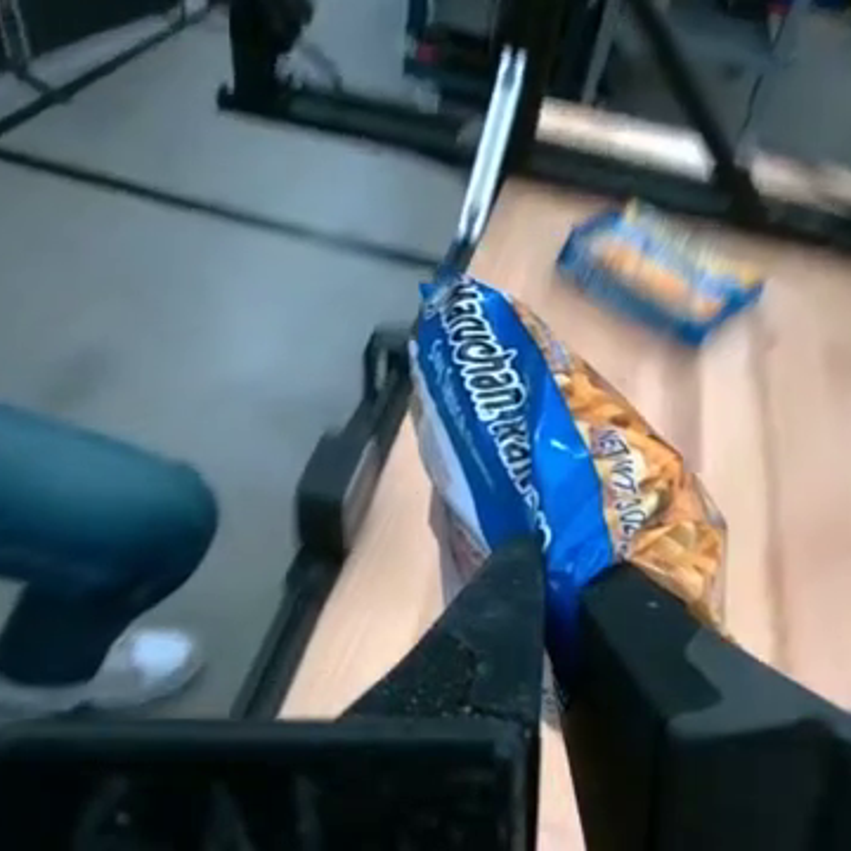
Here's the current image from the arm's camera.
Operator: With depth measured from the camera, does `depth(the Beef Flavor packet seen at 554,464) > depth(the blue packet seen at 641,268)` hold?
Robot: no
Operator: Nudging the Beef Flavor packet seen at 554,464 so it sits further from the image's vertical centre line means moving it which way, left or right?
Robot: right
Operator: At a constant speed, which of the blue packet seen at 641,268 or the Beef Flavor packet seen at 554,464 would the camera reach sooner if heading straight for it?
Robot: the Beef Flavor packet
